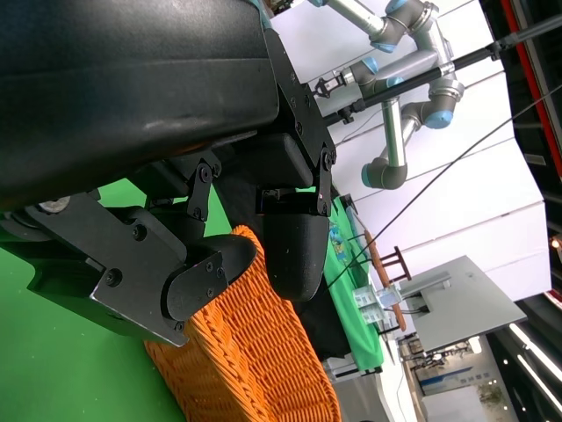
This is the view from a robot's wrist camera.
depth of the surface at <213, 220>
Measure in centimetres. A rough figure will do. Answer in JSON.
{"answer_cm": 52}
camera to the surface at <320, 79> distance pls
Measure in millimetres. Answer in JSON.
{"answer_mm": 1363}
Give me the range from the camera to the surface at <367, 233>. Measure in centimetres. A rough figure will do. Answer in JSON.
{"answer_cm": 128}
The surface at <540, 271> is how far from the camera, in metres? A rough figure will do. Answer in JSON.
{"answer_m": 2.04}
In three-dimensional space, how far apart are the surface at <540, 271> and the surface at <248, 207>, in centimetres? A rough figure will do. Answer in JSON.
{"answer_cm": 205}
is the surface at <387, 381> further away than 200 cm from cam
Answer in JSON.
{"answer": false}
